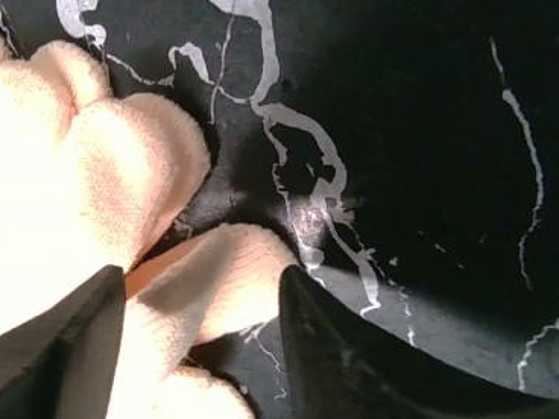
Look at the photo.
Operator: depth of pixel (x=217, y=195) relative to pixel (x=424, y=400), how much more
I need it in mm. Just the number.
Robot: 92
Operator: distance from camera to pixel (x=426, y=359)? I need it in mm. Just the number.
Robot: 90
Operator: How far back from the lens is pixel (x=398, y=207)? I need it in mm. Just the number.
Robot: 141
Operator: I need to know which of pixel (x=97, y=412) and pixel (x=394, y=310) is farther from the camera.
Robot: pixel (x=394, y=310)
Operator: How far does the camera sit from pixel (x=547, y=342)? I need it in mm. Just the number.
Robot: 140
